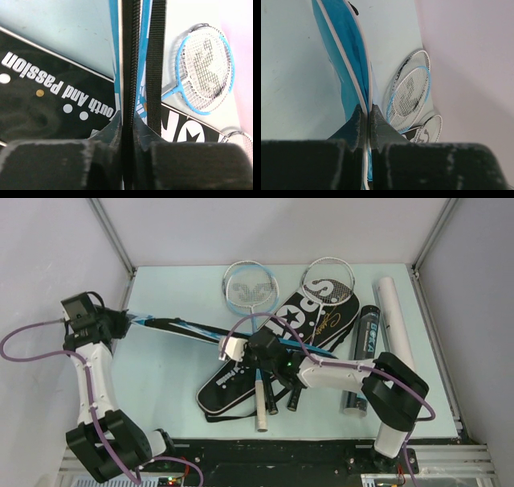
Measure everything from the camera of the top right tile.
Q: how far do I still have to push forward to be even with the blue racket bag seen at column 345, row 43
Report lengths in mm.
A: ~47 mm
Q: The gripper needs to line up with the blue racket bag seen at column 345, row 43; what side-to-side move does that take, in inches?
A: 0.8 in to the left
